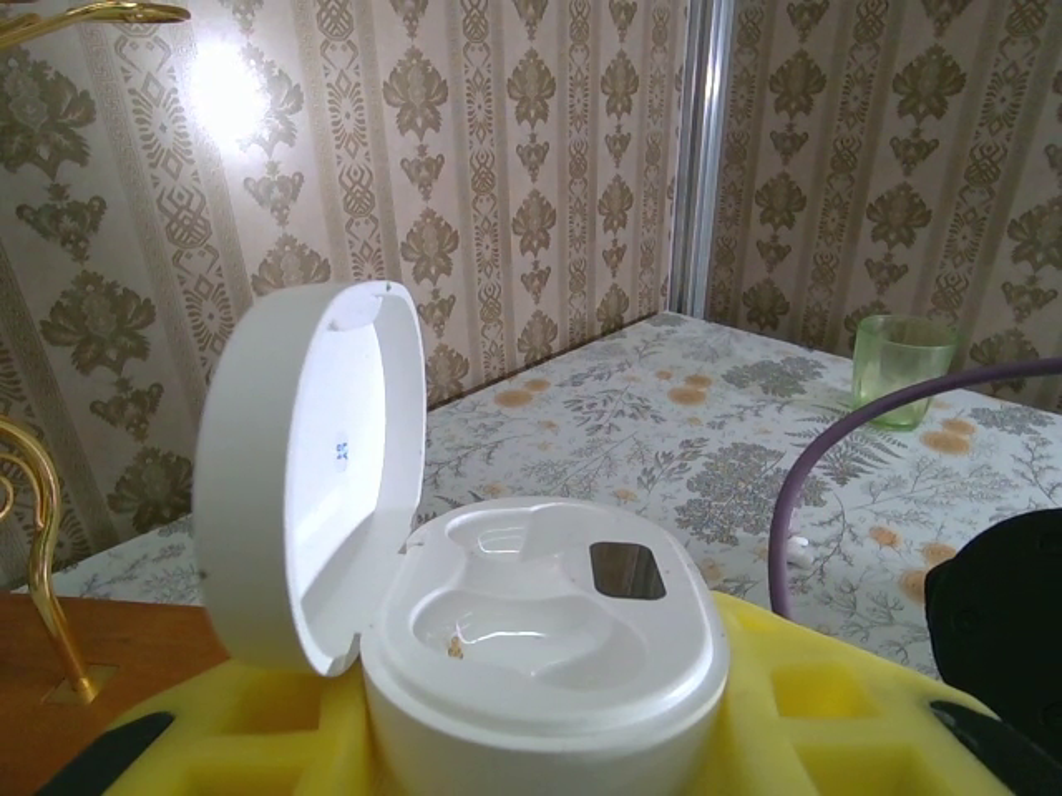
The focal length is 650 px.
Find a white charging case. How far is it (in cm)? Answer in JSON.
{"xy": [536, 637], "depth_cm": 6.8}
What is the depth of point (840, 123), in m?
0.73
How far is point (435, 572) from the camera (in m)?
0.08
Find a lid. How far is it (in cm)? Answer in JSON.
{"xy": [344, 382], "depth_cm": 8.8}
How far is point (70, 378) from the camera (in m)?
0.44
